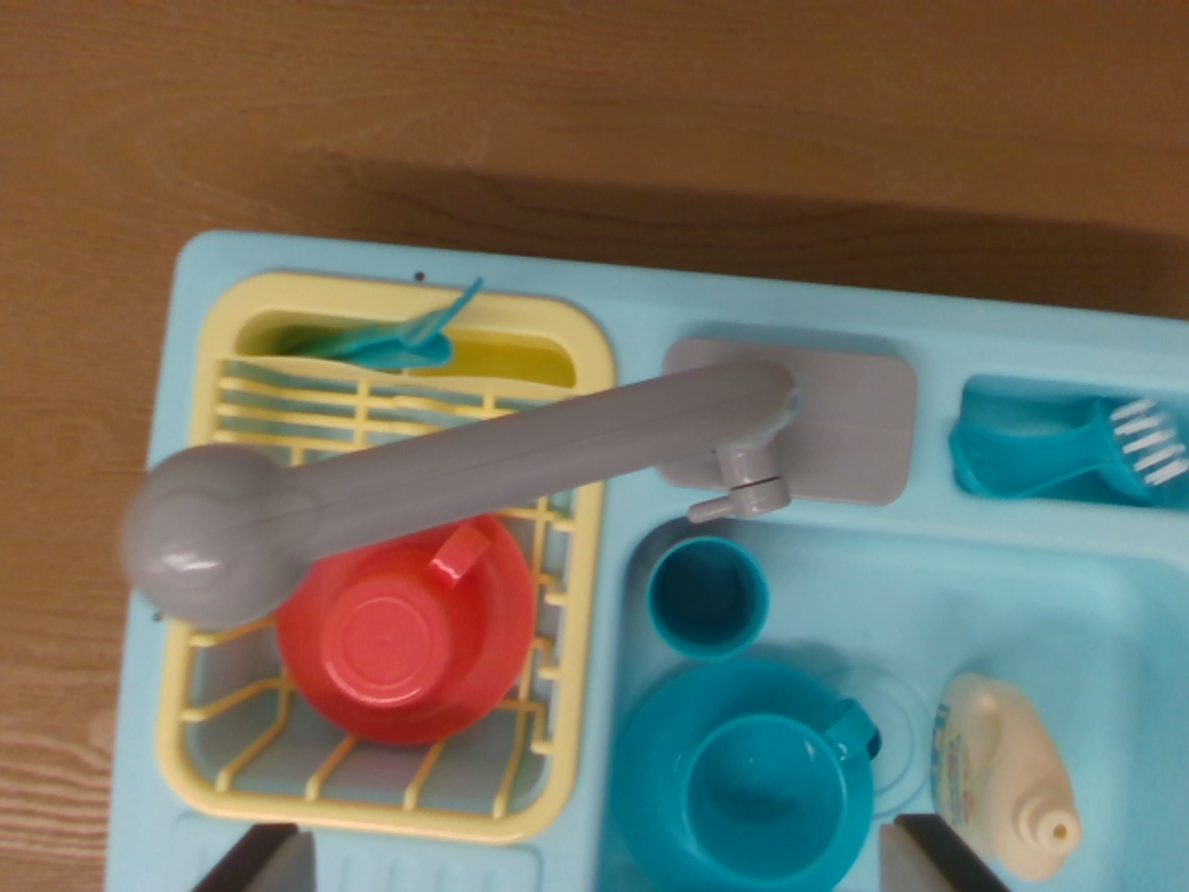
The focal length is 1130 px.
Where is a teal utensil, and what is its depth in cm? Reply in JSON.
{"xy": [1134, 445], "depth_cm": 38.9}
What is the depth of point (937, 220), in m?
0.48
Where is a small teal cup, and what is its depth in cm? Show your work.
Location: (708, 590)
Edges: (707, 537), (707, 658)
Size in pixels = 658 − 537 = 121 px
Real size ≈ 4.3 cm
Distance = focal length × real size / size in pixels = 1130 × 4.3 / 121 = 40.2 cm
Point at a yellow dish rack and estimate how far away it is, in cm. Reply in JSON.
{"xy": [246, 751], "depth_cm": 40.3}
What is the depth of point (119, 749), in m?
0.39
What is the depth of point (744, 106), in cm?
48.3
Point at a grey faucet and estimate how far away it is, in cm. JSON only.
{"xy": [229, 524], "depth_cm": 19.2}
